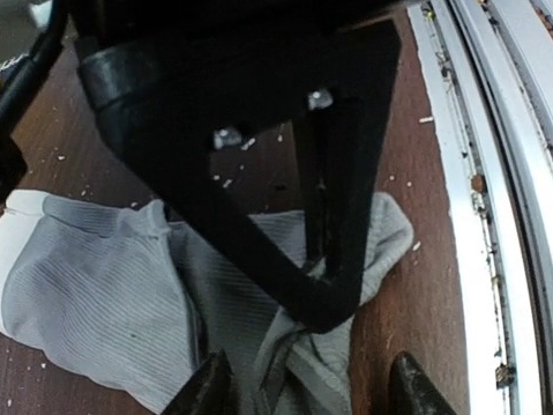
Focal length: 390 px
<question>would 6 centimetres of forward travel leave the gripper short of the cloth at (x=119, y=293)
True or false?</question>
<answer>False</answer>
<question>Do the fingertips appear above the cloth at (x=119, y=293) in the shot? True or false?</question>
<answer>False</answer>
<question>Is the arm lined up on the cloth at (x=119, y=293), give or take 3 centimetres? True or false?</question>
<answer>False</answer>
